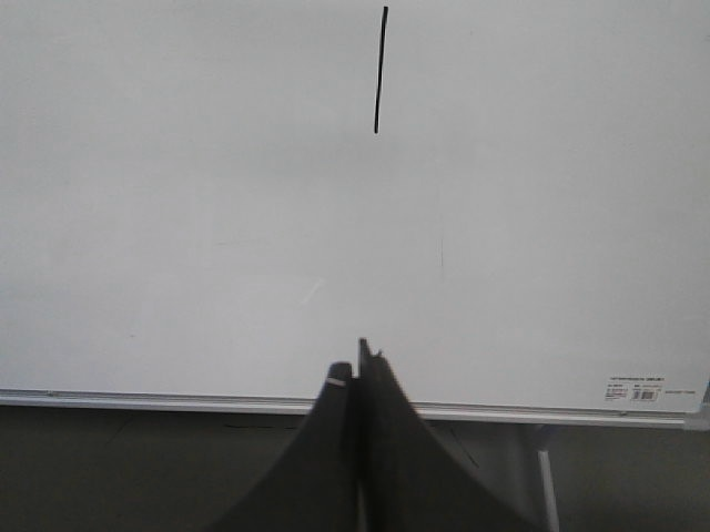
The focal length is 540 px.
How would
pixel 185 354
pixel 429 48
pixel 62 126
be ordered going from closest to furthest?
pixel 429 48 < pixel 62 126 < pixel 185 354

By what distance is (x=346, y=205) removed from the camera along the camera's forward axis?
1.384 feet

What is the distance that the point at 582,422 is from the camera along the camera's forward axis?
1.636 ft

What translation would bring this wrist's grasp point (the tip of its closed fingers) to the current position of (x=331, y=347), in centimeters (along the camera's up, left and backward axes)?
(-5.1, 2.1, -36.4)

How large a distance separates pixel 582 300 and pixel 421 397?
0.165m

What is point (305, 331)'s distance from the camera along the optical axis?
0.474 m

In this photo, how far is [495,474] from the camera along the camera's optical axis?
3.638 feet

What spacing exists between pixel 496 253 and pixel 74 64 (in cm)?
33.8

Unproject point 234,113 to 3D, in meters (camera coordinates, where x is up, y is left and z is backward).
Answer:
(0.100, 0.084, -0.393)

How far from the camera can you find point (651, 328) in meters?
0.462

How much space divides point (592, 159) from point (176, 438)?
103.7cm

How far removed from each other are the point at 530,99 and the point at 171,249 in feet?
0.971

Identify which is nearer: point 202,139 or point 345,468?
point 345,468

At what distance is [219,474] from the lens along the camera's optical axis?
3.657 feet

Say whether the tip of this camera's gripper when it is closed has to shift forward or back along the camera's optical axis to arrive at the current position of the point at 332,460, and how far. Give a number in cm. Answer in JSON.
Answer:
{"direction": "back", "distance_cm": 4.0}

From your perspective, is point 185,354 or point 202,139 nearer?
point 202,139

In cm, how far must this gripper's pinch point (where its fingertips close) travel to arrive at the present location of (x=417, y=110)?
30.6

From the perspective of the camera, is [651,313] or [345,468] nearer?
[345,468]

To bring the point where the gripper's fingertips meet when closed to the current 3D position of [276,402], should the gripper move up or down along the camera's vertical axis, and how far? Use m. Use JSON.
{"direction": "down", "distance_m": 0.107}

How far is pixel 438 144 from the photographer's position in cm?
39.9

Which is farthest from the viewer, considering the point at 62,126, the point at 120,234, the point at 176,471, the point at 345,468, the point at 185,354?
the point at 176,471

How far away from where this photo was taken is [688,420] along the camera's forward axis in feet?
1.633

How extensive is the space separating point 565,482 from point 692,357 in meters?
0.713

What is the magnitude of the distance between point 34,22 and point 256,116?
157 millimetres

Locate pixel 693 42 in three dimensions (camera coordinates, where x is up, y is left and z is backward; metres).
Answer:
(0.139, -0.226, -0.363)

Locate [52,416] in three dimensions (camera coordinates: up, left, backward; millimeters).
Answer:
(-351, 643, -1186)

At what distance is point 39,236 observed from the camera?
440 mm
